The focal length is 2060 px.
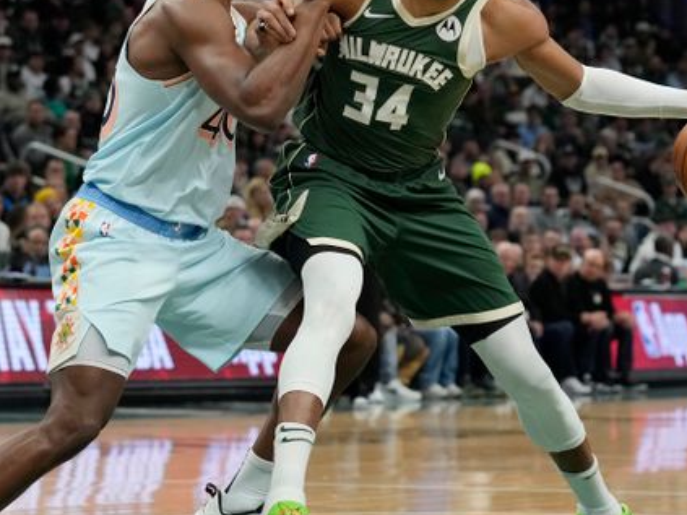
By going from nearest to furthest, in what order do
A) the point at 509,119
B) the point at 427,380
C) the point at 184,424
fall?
the point at 184,424, the point at 427,380, the point at 509,119

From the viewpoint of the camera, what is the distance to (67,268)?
611 cm

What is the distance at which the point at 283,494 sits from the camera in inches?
223

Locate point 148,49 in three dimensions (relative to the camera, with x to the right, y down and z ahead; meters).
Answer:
(-0.57, -0.61, 6.05)

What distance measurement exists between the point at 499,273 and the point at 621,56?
841 inches

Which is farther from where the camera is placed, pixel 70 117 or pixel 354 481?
pixel 70 117

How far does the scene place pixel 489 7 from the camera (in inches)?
258

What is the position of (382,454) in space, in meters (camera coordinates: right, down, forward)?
(0.22, 1.11, 11.70)

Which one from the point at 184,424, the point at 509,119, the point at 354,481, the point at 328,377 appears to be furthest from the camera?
the point at 509,119

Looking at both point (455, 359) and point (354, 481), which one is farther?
point (455, 359)

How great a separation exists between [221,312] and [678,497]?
12.0 feet

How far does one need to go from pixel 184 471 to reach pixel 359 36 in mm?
4648

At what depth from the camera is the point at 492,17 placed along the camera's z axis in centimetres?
656

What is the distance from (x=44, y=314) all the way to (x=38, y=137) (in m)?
3.29

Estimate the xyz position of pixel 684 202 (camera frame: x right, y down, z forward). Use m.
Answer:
(3.81, -0.62, 22.87)

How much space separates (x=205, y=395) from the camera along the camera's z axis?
16.3 metres

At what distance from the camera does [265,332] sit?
635 centimetres

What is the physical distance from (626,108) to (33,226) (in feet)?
31.3

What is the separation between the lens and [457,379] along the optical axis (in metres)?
18.0

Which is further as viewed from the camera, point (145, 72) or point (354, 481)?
point (354, 481)

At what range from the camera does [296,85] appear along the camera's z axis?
19.2ft

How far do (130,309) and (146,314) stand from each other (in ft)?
0.27

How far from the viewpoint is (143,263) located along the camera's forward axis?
609 cm
